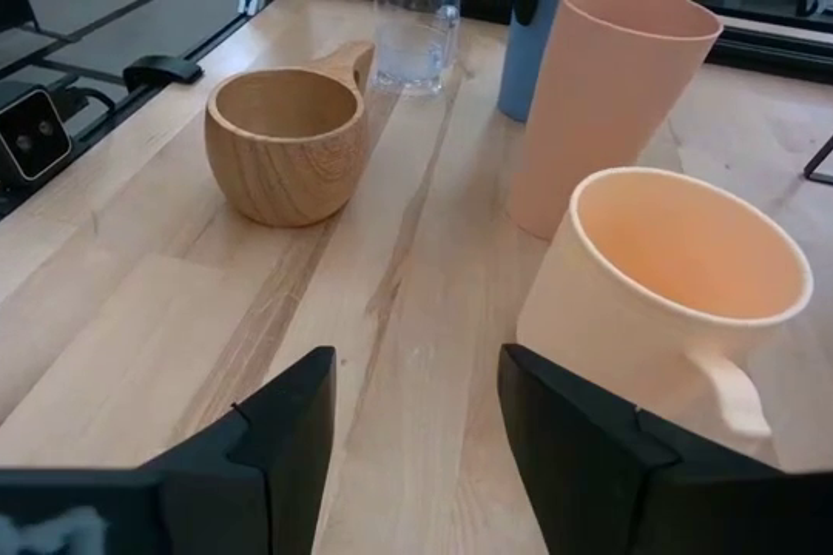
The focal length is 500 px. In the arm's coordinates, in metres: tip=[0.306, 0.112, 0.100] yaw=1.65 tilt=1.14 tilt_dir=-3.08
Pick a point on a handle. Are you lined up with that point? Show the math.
Handle: at (733, 390)
Going straight down, the gripper lands at: (378, 535)
Error right in the image ≈ 0.104 m
Error up in the image ≈ 0.020 m
Image right, in the arm's axes = (cos(yaw), sin(yaw)) = (cos(1.65), sin(1.65)) = (-0.079, 0.997)
Image up, in the arm's axes = (-sin(yaw), cos(yaw)) = (-0.997, -0.079)
Move = error right * image right + error up * image up = 0.104 * (-0.079, 0.997) + 0.020 * (-0.997, -0.079) = (-0.028, 0.102) m
Target = tip + move = (0.306, 0.112) + (-0.028, 0.102) = (0.278, 0.214) m
Distance to move = sqrt((-0.028)^2 + 0.102^2) = 0.106 m
Lined up (within 0.02 m)? 0.106 >= 0.02, so no
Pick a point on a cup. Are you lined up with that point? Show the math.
Cup: at (628, 45)
Going straight down, the gripper lands at: (378, 535)
Error right in the image ≈ 0.104 m
Error up in the image ≈ 0.166 m
Image right, in the arm's axes = (cos(yaw), sin(yaw)) = (cos(1.65), sin(1.65)) = (-0.079, 0.997)
Image up, in the arm's axes = (-sin(yaw), cos(yaw)) = (-0.997, -0.079)
Move = error right * image right + error up * image up = 0.104 * (-0.079, 0.997) + 0.166 * (-0.997, -0.079) = (-0.174, 0.091) m
Target = tip + move = (0.306, 0.112) + (-0.174, 0.091) = (0.132, 0.203) m
Distance to move = sqrt((-0.174)^2 + 0.091^2) = 0.196 m
Lined up (within 0.02 m)? 0.196 >= 0.02, so no
